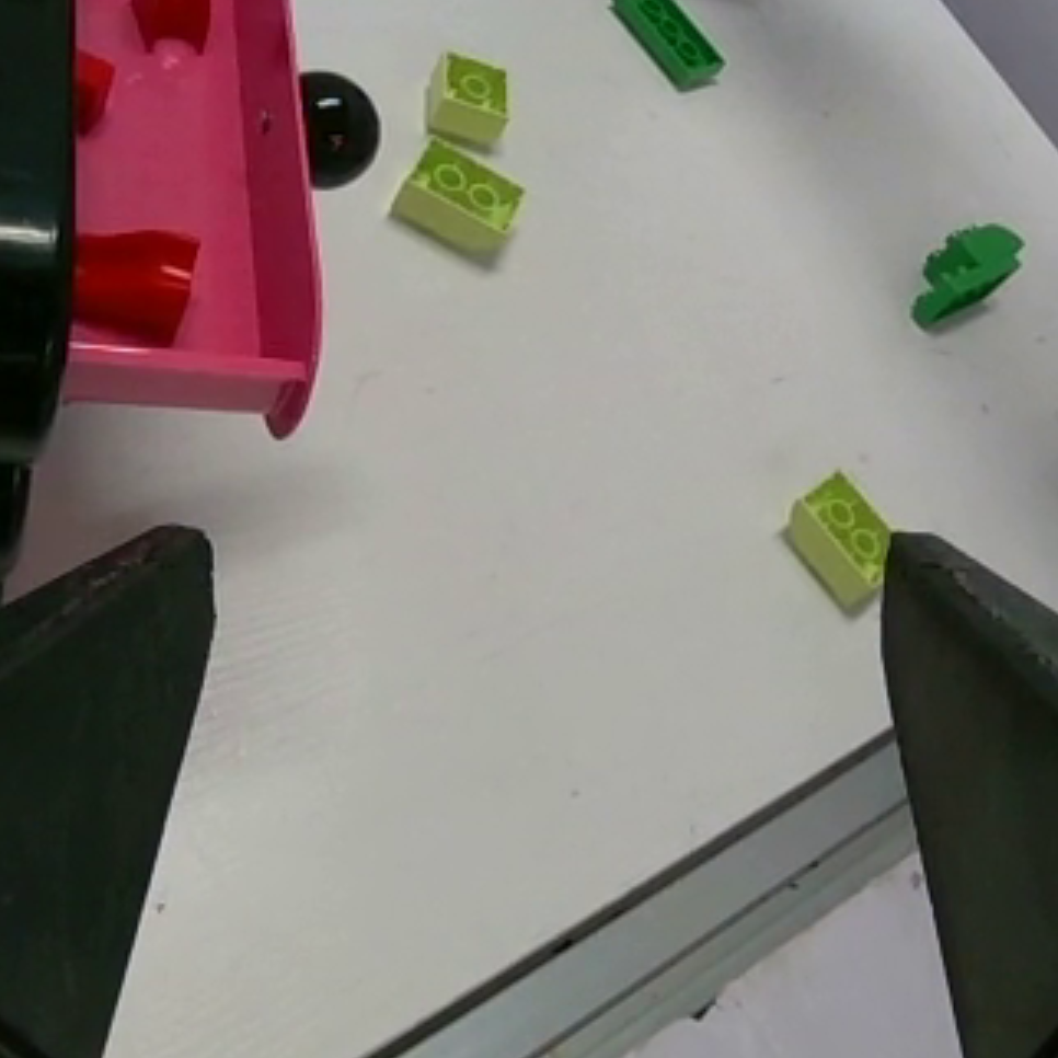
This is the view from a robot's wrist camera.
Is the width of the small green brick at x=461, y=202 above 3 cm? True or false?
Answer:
true
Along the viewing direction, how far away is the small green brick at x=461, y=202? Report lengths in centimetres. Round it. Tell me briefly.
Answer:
About 54 cm from the camera.
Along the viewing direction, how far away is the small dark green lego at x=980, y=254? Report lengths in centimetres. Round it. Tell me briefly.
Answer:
Depth: 68 cm.
